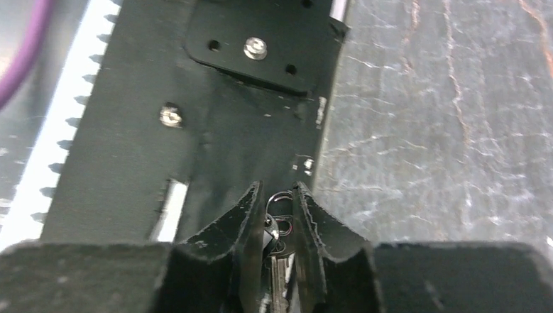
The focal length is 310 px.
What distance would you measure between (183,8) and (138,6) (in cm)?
2.1

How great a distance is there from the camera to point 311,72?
0.16m

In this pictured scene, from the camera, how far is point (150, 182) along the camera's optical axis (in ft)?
0.47

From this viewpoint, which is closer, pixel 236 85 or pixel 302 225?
pixel 302 225

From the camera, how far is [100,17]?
14.8cm

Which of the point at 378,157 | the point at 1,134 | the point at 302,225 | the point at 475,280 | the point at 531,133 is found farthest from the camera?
the point at 531,133

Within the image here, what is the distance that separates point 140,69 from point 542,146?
0.25 meters

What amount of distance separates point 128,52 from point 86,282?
5.58 inches

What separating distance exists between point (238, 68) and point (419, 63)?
114 mm

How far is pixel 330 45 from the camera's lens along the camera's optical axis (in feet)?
0.57

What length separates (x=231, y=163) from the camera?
153 millimetres

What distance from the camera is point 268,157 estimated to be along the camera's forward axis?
0.16 meters

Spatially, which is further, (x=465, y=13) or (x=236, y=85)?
(x=465, y=13)

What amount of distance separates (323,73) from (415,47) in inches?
2.58

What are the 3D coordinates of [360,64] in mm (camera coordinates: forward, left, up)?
(178, -50, 54)

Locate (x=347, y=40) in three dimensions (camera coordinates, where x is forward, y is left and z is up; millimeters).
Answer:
(178, -42, 68)

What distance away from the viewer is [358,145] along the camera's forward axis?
0.17m

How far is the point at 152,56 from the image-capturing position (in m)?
0.15

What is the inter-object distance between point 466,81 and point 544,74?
0.217 feet

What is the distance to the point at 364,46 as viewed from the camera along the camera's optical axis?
0.591ft

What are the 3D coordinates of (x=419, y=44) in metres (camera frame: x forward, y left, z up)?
(0.188, -0.089, 0.070)

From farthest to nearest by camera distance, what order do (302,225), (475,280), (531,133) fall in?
(531,133) > (302,225) > (475,280)

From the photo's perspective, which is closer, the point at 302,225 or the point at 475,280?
the point at 475,280
